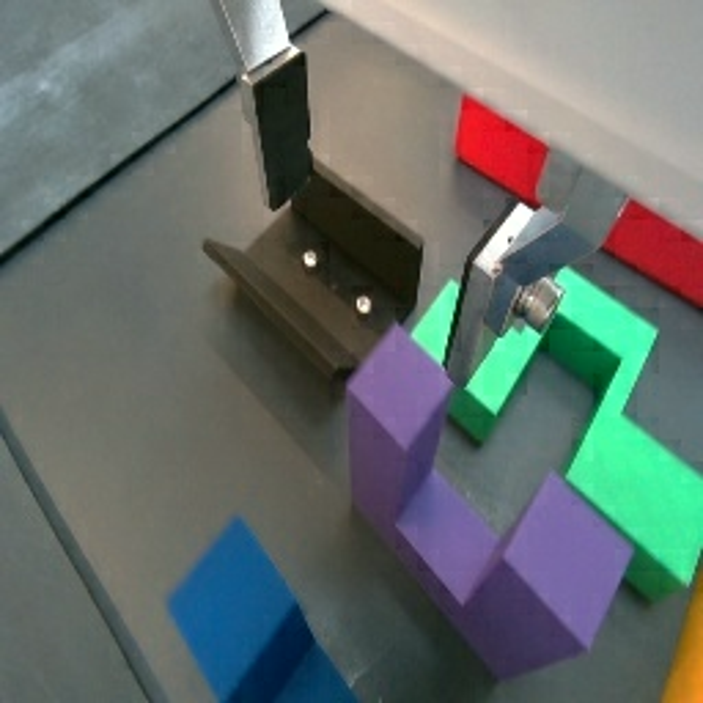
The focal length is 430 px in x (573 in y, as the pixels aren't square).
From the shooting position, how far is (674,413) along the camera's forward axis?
26.2cm

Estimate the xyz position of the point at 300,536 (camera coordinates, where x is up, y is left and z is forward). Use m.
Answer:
(-0.078, 0.024, 0.240)

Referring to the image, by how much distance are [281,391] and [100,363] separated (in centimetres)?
12.9

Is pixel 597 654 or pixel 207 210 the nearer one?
pixel 597 654

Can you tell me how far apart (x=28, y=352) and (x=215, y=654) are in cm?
26.2

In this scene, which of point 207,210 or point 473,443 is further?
point 207,210

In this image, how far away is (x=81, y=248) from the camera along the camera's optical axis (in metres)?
0.342

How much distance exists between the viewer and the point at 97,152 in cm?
36.7

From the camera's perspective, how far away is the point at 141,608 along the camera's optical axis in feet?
0.747

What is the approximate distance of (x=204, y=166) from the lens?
14.92 inches

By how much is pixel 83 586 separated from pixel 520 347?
0.261m

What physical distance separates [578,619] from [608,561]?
1.8 cm

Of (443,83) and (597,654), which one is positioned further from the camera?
(443,83)

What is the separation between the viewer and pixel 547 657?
0.491 ft

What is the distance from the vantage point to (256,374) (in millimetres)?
286

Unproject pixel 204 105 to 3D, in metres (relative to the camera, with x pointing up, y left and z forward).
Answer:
(0.181, 0.136, 0.418)

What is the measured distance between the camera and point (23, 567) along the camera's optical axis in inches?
8.52

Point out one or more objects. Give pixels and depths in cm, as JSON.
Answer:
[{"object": "fixture", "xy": [319, 267], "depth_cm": 31.5}]
